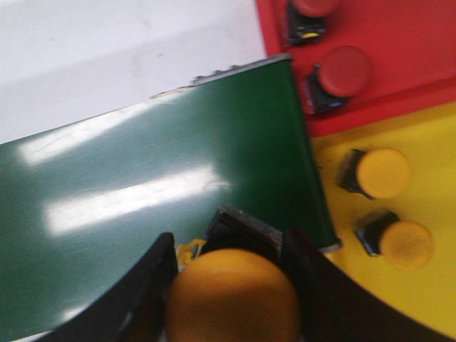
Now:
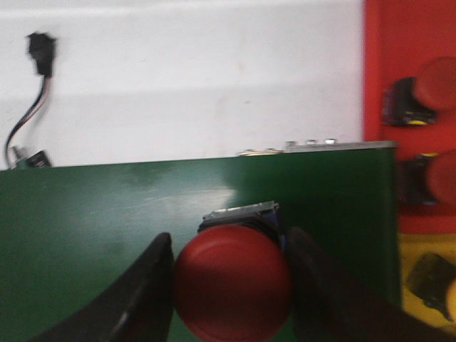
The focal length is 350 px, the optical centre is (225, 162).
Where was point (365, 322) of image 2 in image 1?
on the gripper
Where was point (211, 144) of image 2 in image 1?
[137, 103]
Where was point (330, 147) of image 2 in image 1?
[231, 71]
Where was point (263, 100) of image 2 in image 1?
[174, 50]
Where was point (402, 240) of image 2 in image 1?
[322, 146]
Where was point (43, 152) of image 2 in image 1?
out of view
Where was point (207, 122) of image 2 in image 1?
[127, 82]
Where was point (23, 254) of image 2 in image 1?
out of view
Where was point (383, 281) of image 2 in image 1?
[302, 177]
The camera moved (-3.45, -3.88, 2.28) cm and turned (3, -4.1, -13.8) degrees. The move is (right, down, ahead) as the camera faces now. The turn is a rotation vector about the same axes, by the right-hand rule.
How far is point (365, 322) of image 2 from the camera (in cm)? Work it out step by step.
Same point in image 1: it moves with the camera, so can't triangulate
Depth ≈ 6.4 cm
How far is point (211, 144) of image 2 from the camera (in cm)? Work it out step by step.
Same point in image 1: (137, 103)
Lens distortion: small
Without the rotation = (137, 103) rotated by (-3, 4.1, 13.8) degrees = (178, 106)
Parallax in y = 106 - 144 = -38 px
Pixels from centre = 106 - 162 = -56 px
Depth = (focal length × move down - pixels from centre × move ahead) / parallax = (350 × (-3.88) - (-56) × 2.28) / (-38) = (-1358 - (-127.68)) / (-38) = -1230.32 / (-38) = 32.4 cm
